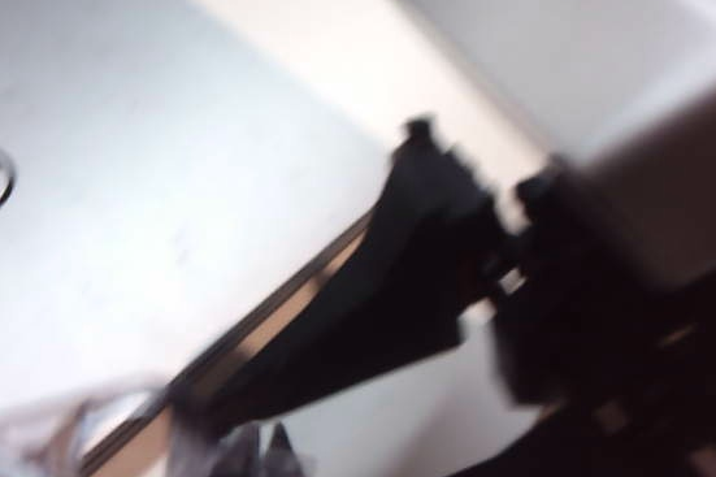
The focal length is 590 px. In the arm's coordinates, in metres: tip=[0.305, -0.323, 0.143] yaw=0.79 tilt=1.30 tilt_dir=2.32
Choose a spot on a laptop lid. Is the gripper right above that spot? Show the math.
Laptop lid: pixel (90, 221)
Spot straight below the gripper: below the picture
Offset right in the picture ≈ -0.067 m
Offset up in the picture ≈ 0.114 m
Picture right, in the arm's axes = (cos(yaw), sin(yaw)) = (cos(0.79), sin(0.79)) = (0.704, 0.710)
Picture up, in the arm's axes = (-sin(yaw), cos(yaw)) = (-0.710, 0.704)
Move = offset right × picture right + offset up × picture up = -0.067 × (0.704, 0.710) + 0.114 × (-0.710, 0.704) = (-0.128, 0.033) m
New position = tip + move = (0.305, -0.323) + (-0.128, 0.033) = (0.177, -0.290) m
Distance to move = √((-0.128)² + 0.033²) = 0.132 m
Lined up (within 0.02 m)? 0.132 ≥ 0.02, so no
